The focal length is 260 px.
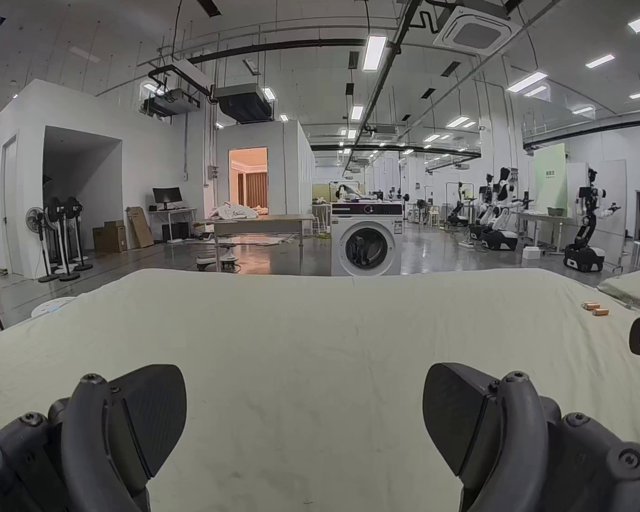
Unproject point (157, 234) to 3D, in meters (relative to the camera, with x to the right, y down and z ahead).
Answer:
(-3.848, -0.473, 5.375)

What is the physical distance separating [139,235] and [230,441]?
570.8 cm

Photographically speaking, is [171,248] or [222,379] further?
[171,248]

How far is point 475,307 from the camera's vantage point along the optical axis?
68.2 centimetres

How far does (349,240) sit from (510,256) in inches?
134.47

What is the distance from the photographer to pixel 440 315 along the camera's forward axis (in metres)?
0.653

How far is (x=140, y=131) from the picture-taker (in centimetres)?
447.1

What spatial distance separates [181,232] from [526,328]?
6.424m

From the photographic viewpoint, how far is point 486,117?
5607 mm

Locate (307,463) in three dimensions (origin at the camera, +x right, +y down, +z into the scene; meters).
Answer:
(-0.011, 0.257, 0.256)

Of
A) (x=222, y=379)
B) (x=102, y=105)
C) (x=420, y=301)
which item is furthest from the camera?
(x=102, y=105)

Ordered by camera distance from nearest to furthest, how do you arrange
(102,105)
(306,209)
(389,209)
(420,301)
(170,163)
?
(420,301) < (389,209) < (102,105) < (170,163) < (306,209)

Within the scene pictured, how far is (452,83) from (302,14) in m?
5.827

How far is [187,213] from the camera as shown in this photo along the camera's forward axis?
6.173 metres

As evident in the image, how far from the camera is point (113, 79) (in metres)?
4.754

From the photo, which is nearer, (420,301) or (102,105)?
(420,301)

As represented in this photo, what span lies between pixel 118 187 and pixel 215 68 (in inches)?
152.47

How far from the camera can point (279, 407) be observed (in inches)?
14.00

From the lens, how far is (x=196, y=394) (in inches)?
14.29

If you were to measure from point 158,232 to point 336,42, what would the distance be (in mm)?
5571

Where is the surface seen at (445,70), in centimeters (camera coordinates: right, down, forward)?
(410.1, -583.2, 630.5)

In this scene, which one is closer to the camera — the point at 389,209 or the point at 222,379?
the point at 222,379

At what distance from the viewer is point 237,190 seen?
7.235 meters
